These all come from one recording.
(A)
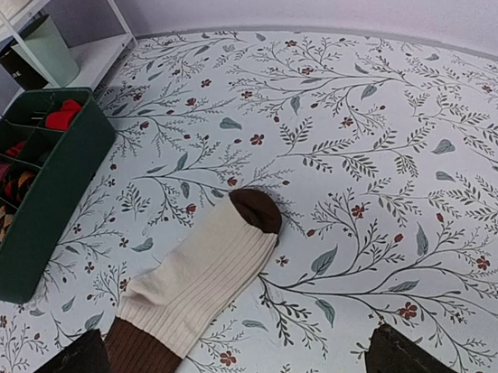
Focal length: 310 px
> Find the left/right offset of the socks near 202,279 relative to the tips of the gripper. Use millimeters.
From here, 31 mm to the left.
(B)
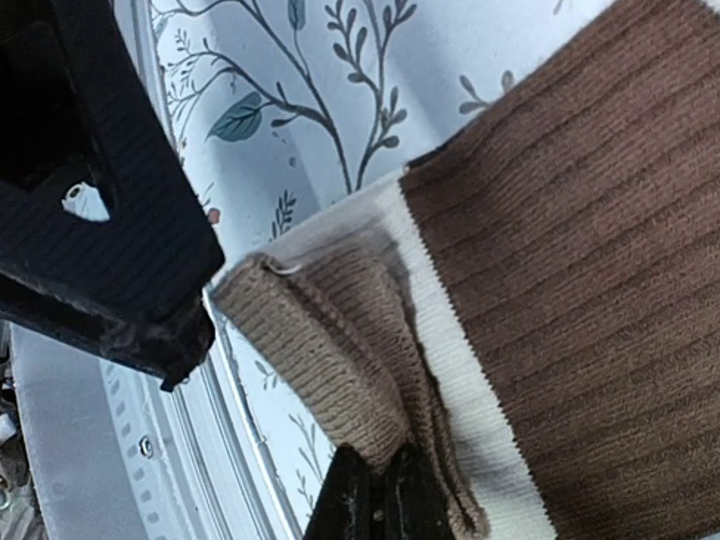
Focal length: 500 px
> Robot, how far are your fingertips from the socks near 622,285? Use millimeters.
Distance is 59 mm.
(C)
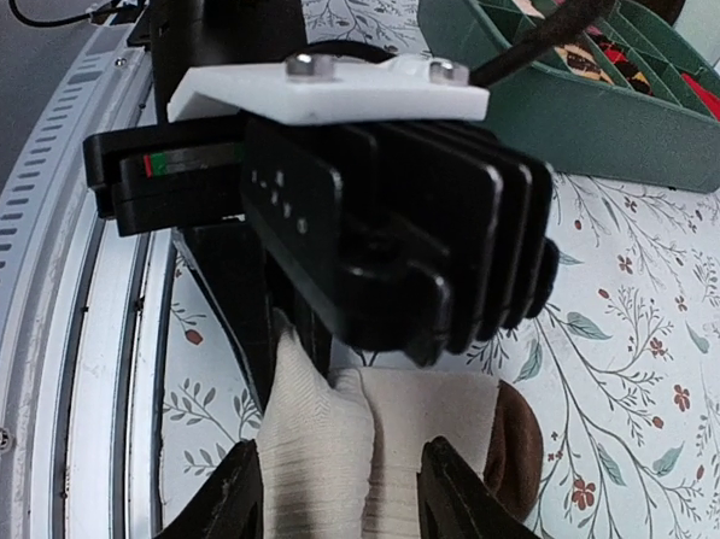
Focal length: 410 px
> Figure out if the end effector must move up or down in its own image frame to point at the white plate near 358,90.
Up, in its own frame.
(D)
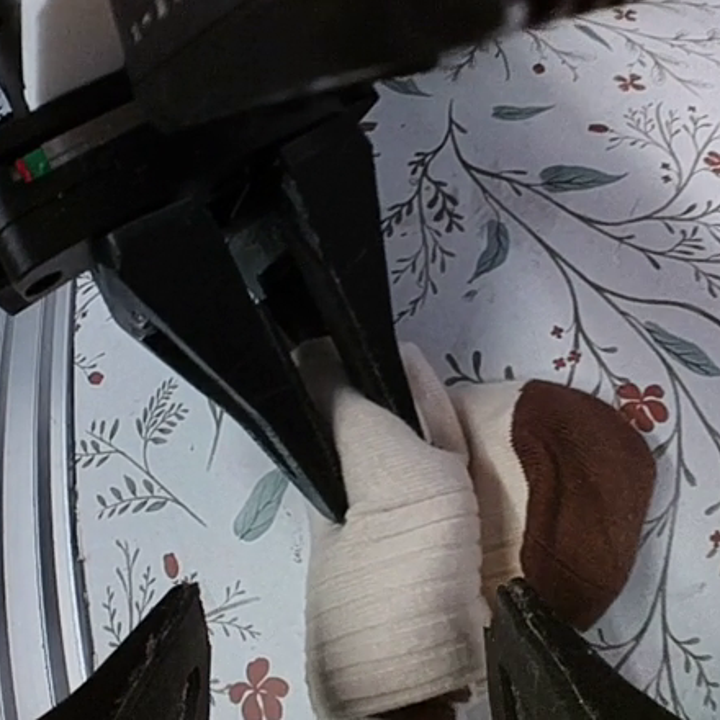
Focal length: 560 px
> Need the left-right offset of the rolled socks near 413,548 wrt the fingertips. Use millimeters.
Approximately 12 mm to the right.
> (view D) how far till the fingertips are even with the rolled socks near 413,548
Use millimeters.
Around 10 mm to go.
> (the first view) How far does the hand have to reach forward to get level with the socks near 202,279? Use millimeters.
Something like 156 mm.
